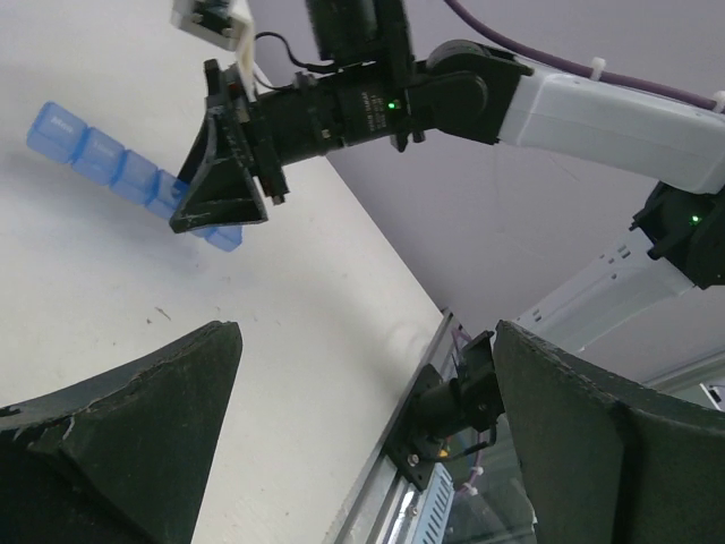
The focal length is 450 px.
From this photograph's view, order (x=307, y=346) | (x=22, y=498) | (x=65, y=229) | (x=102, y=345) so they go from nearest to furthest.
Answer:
1. (x=22, y=498)
2. (x=102, y=345)
3. (x=65, y=229)
4. (x=307, y=346)

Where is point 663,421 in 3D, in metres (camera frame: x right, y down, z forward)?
(0.046, 0.022, 0.067)

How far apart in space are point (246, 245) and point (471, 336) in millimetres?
512

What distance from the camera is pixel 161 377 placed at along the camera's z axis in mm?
96

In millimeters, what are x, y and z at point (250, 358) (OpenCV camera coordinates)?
(-105, 77, 415)

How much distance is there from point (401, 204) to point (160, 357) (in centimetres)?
73.5

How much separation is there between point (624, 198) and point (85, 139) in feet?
2.350

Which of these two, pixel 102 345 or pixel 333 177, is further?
pixel 333 177

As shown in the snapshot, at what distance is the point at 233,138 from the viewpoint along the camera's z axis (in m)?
0.304

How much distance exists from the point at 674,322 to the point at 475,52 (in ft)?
2.092

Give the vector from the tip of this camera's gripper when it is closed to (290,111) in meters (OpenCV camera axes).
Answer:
(-0.053, -0.139, 0.174)

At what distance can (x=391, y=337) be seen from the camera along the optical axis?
62.7cm

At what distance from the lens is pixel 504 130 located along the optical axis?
325 millimetres

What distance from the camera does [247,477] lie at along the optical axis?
0.346 meters

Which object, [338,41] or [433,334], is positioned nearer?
[338,41]

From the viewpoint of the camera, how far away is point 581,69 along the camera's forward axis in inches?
13.41

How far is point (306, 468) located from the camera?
1.291ft

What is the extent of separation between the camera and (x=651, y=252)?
37.8 cm

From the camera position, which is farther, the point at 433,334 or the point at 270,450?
the point at 433,334

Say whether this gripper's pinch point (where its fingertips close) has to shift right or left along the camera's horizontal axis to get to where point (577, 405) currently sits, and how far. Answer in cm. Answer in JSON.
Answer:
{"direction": "right", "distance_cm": 4.3}

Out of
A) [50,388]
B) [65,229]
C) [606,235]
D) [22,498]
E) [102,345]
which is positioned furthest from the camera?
[606,235]

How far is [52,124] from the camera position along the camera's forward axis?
306mm

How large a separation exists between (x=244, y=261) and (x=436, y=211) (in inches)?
16.64

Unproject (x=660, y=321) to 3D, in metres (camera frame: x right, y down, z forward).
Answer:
(0.490, 0.074, 0.723)

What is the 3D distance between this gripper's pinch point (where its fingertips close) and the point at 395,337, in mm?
496

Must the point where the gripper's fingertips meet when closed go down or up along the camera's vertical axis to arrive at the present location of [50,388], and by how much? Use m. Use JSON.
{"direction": "down", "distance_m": 0.053}

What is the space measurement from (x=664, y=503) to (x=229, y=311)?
1.316ft
